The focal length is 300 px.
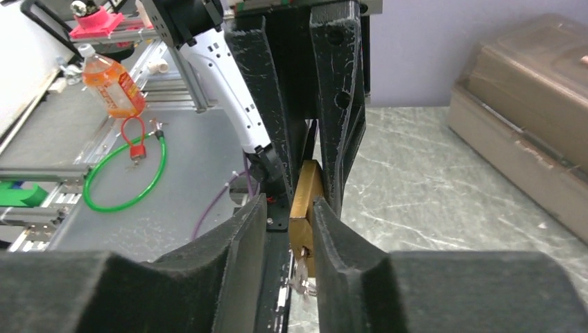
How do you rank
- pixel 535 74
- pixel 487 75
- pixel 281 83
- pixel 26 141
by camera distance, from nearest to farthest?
pixel 281 83
pixel 535 74
pixel 487 75
pixel 26 141

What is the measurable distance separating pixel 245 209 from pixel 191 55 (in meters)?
0.39

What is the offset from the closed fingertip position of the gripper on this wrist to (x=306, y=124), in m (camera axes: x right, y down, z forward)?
(0.010, -0.044, 0.042)

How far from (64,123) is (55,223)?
6.915 ft

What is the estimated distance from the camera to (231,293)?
0.07 meters

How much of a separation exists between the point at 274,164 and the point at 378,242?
23.3 cm

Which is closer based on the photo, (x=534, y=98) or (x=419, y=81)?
(x=534, y=98)

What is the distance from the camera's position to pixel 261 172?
1.724 feet

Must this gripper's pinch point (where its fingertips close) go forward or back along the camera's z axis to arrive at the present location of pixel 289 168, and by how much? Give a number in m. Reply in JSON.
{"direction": "forward", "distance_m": 0.030}

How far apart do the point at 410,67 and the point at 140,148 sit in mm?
683

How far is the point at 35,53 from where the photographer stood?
2498 mm

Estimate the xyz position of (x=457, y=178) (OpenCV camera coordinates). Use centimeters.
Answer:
(32.0, 2.7, 60.8)

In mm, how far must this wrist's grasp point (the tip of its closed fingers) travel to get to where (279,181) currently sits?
428

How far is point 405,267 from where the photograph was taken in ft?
0.11

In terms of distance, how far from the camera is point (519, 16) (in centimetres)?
59.8

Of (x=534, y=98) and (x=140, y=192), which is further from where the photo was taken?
(x=140, y=192)

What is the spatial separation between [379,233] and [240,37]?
48.2 centimetres

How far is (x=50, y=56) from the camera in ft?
8.65

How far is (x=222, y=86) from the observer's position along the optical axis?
462 mm

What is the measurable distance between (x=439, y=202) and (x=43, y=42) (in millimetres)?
3368

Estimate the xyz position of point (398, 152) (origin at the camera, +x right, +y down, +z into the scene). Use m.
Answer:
(0.219, -0.027, 0.666)

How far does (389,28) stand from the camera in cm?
64.4

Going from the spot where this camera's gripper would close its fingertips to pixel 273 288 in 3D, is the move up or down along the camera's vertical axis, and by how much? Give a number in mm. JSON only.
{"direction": "down", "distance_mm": 190}

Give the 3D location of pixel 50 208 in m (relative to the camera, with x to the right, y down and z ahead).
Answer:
(-0.539, 0.094, 0.644)

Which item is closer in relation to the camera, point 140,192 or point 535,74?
point 535,74

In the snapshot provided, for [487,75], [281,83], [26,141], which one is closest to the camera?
[281,83]

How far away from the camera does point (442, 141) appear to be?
0.67m
